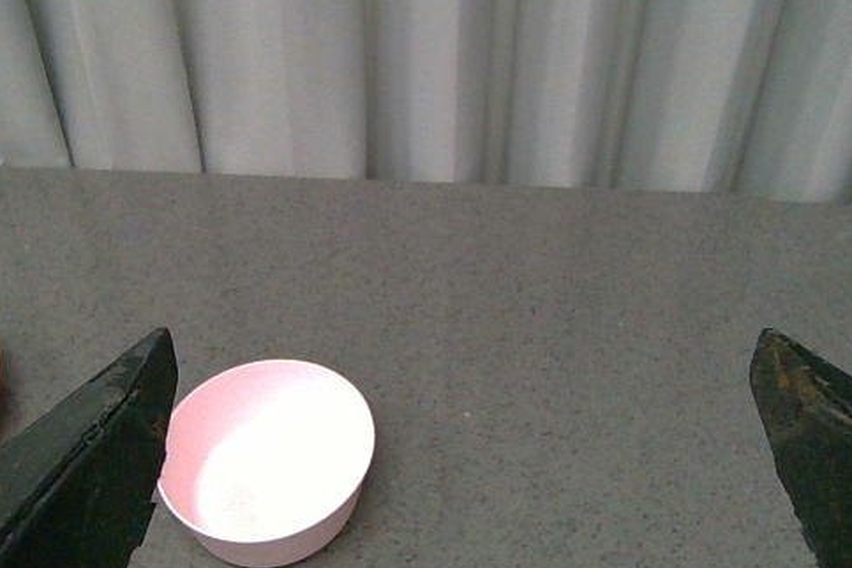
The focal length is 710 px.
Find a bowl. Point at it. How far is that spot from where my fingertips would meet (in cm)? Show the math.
Where the fingertips would meet: pixel (447, 346), depth ~ 10.0 cm
Bowl: pixel (272, 443), depth ~ 44.1 cm
Forward = object depth - fingertip depth = 44.1 - 10.0 = 34.1 cm
Right of the fingertips ~ -8.3 cm
Down from the fingertips ~ 13.8 cm
Distance = sqrt(forward**2 + right**2 + down**2) = sqrt(34.1**2 + (-8.3)**2 + 13.8**2) = 37.7 cm
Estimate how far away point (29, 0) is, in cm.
68.0
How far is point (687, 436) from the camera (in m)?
0.444
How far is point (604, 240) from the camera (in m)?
0.635
